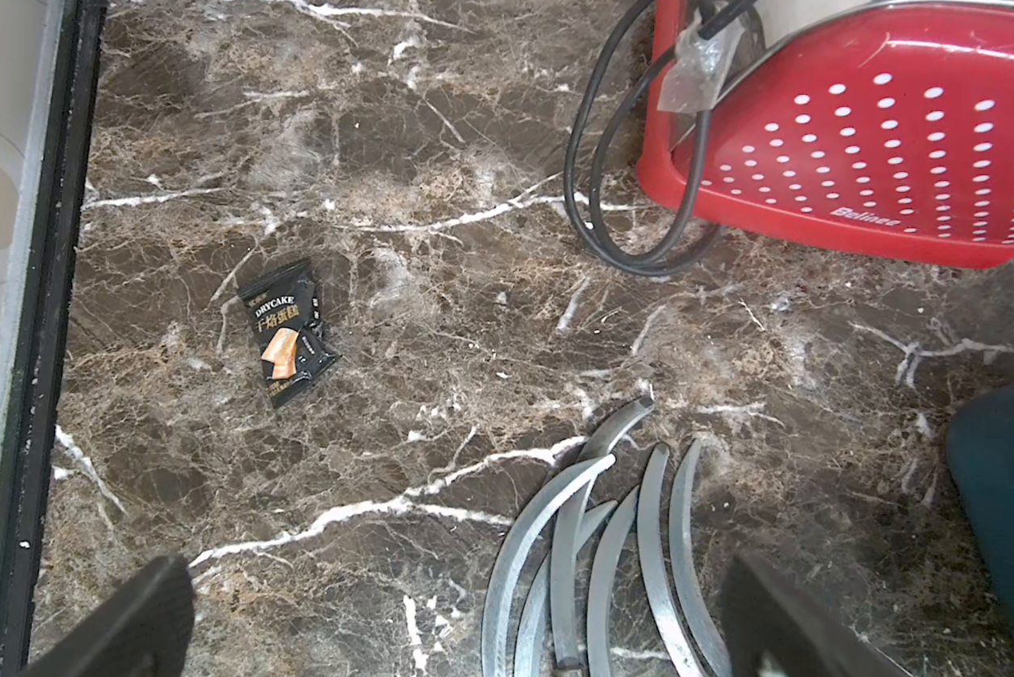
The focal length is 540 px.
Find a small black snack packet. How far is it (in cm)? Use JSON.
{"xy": [280, 299], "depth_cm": 35.0}
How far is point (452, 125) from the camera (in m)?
0.408
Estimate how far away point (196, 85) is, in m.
0.406
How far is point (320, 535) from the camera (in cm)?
33.9
